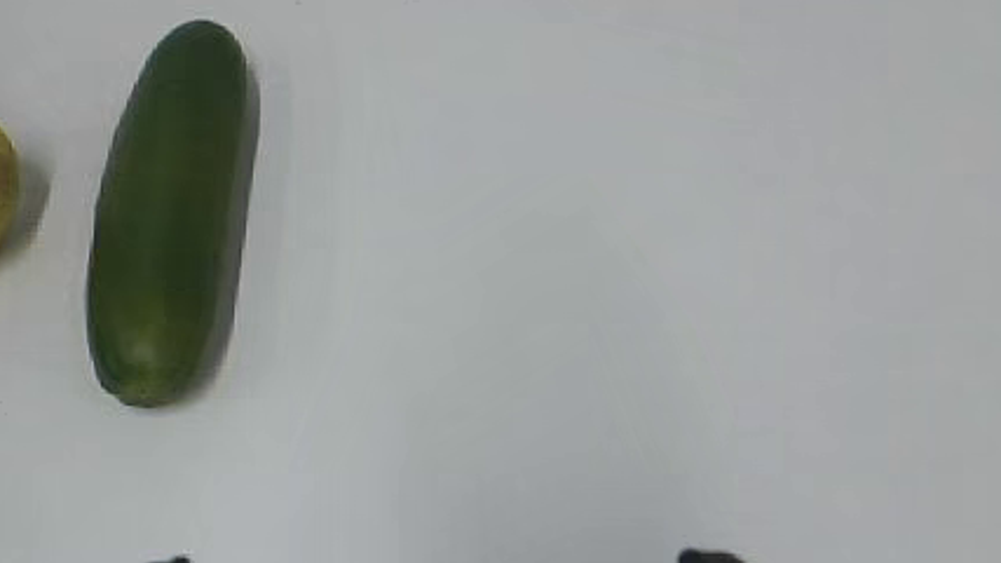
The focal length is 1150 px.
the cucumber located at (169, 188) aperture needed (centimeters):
4.7
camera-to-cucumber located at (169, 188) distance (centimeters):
39.2
